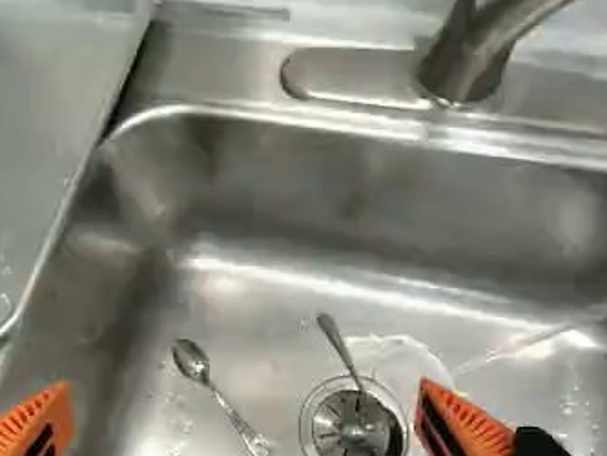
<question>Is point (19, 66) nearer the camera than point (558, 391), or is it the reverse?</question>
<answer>Point (19, 66).</answer>
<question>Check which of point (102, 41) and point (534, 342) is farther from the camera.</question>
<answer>Point (534, 342).</answer>
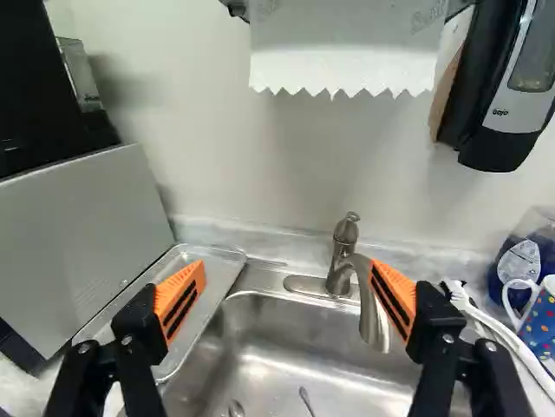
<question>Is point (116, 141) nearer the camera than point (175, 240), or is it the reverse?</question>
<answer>Point (116, 141).</answer>
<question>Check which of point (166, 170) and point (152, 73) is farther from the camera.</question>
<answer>Point (166, 170).</answer>
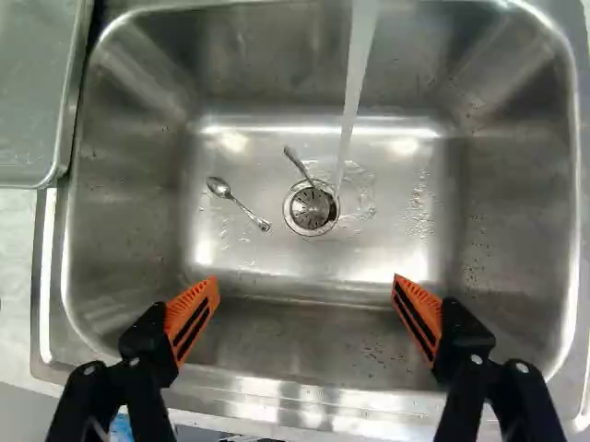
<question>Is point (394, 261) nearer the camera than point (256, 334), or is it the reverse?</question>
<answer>Point (256, 334).</answer>
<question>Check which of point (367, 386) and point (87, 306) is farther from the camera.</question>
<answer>Point (87, 306).</answer>
